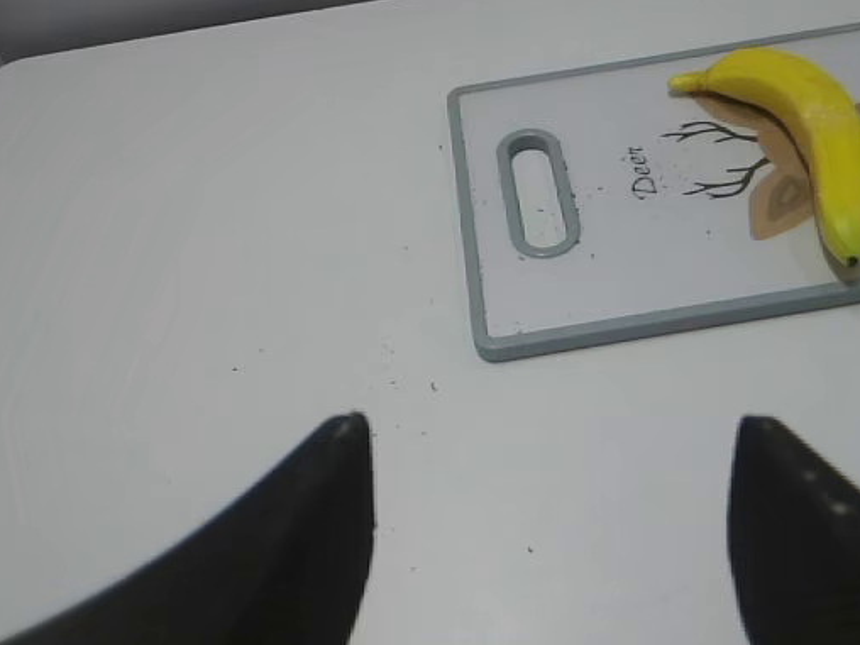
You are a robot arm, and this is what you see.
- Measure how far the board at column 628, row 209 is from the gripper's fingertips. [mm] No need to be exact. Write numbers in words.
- three hundred seventy-two millimetres
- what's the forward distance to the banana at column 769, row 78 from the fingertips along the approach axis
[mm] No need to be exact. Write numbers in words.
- four hundred nine millimetres
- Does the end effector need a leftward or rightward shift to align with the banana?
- right
